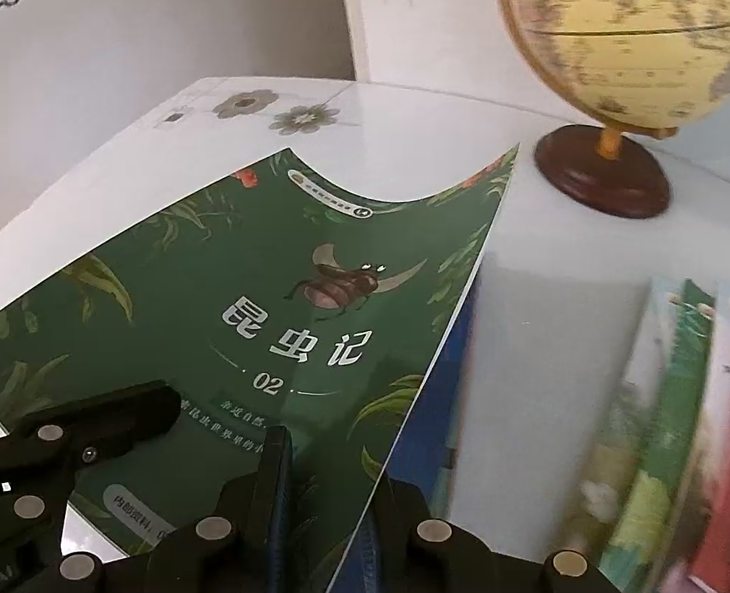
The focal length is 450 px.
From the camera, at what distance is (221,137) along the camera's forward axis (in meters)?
0.464

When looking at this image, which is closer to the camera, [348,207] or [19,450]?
[19,450]

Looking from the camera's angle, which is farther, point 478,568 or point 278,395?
point 278,395

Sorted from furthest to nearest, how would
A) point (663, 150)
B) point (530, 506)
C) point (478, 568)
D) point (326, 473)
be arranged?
point (663, 150)
point (530, 506)
point (326, 473)
point (478, 568)

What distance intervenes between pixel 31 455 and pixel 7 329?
0.063 metres

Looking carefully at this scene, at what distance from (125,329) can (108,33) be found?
60.11 inches

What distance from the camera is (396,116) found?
45.7cm

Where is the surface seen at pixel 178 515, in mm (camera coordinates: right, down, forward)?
(-52, 62, 108)

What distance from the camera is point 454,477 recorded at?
0.651ft

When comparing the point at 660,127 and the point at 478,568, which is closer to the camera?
the point at 478,568

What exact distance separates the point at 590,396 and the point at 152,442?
21.8 centimetres

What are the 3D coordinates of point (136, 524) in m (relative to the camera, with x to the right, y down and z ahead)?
(-0.065, 0.065, 0.104)

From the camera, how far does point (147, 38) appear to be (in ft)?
4.134

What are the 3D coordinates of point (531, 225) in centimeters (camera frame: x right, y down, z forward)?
(12.7, -5.5, 32.0)

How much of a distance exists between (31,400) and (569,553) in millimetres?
145

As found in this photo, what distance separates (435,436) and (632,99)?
0.254 m

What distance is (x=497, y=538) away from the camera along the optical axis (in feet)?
0.579

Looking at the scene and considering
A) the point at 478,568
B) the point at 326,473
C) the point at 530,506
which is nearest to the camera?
the point at 478,568

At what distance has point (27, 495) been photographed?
67 millimetres

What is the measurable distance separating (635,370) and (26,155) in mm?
1517

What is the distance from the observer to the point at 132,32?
1193 millimetres

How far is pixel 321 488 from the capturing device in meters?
0.106

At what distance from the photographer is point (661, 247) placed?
0.298 m
